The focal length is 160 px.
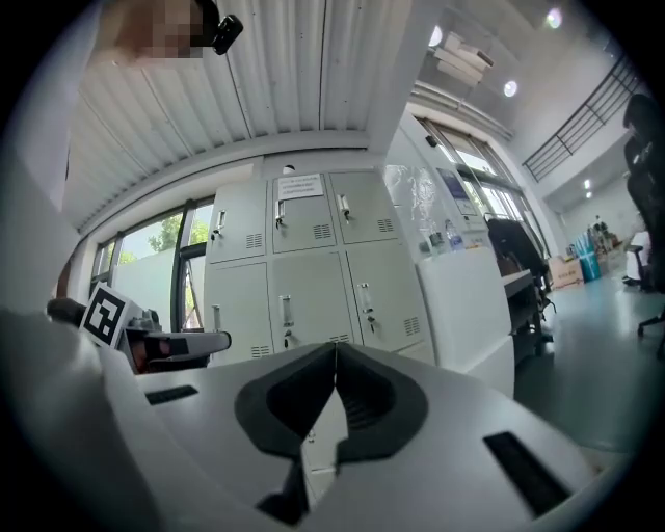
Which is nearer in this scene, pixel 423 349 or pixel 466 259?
pixel 423 349

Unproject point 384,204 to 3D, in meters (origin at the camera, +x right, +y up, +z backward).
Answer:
(0.249, 0.307, -0.732)

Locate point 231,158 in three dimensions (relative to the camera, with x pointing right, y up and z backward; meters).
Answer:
(-1.078, 1.118, -1.269)

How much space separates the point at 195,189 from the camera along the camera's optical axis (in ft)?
4.412

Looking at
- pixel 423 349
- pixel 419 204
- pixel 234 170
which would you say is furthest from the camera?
pixel 234 170

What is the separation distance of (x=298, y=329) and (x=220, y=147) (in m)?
2.028

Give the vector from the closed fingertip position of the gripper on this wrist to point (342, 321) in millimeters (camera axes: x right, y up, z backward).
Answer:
(34, -151, -446)

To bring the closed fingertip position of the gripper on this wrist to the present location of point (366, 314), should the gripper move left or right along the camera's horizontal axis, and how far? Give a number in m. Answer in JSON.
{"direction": "right", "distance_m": 0.125}

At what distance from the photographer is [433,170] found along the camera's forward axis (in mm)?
1515

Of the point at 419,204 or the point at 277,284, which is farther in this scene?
the point at 419,204

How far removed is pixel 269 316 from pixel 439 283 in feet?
2.241

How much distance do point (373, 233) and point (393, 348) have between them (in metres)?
0.482

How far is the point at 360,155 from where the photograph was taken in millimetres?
1484

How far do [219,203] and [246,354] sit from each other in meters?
0.723

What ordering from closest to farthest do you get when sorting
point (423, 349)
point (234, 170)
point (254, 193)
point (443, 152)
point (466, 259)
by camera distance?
point (423, 349), point (466, 259), point (254, 193), point (234, 170), point (443, 152)

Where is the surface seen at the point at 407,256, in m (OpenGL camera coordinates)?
(0.322, 0.043, -0.655)

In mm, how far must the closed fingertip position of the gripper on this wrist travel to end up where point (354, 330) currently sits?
484

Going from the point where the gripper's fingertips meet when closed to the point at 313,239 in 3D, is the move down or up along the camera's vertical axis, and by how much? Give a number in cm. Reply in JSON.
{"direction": "up", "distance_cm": 16.2}

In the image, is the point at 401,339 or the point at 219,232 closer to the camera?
the point at 401,339

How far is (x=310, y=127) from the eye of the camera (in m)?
1.352

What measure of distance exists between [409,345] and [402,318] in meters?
0.112

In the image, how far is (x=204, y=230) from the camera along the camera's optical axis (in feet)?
4.584

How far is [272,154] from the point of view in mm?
1403

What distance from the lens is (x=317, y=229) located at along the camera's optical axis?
66.0 cm

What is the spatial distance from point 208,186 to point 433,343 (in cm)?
235.6

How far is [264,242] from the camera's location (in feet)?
2.042

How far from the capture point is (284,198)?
0.693 meters
